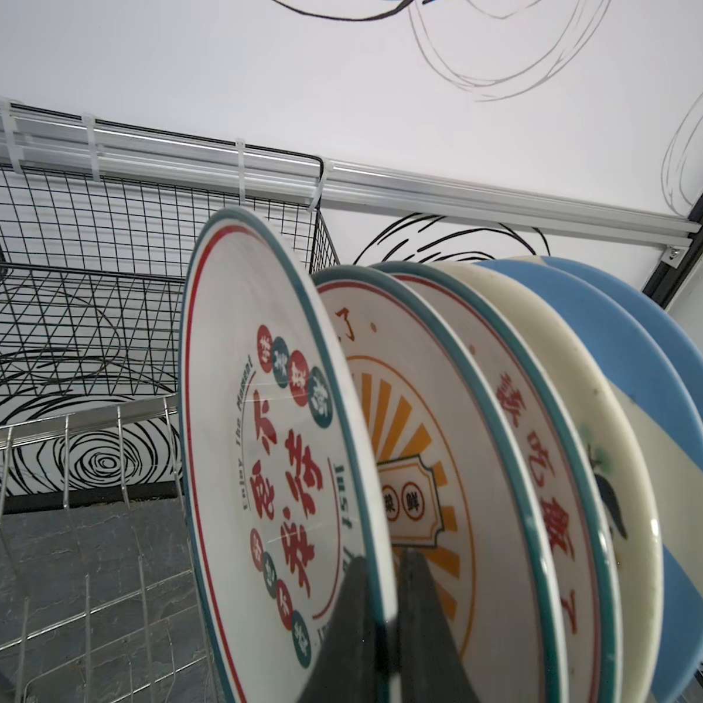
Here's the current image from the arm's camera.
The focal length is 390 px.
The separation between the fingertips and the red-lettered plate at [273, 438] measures 8.0 centimetres.
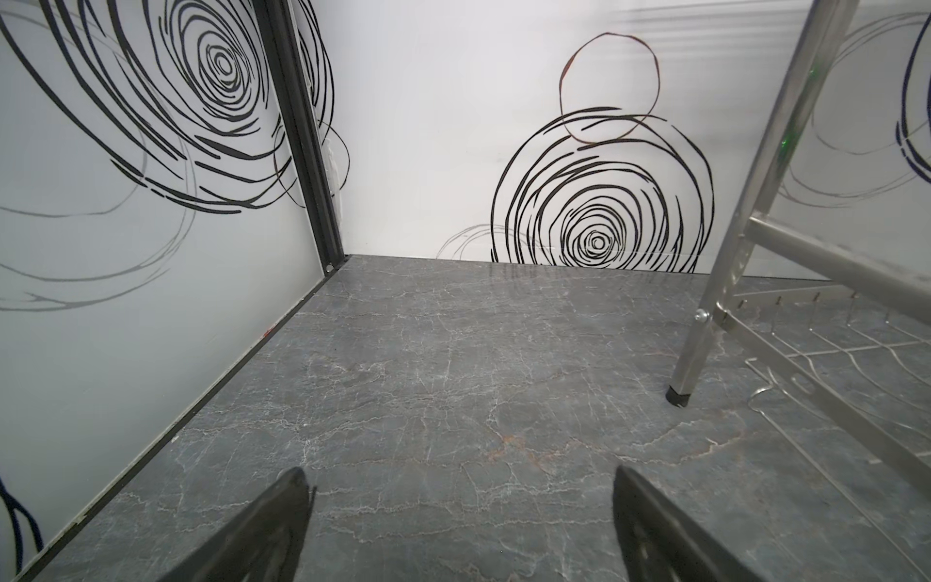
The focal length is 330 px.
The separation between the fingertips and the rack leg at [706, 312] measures 23.0 centimetres.
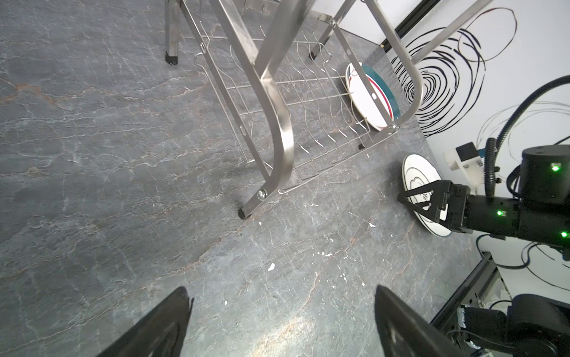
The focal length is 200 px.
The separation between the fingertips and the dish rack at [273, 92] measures 12.1 centimetres.
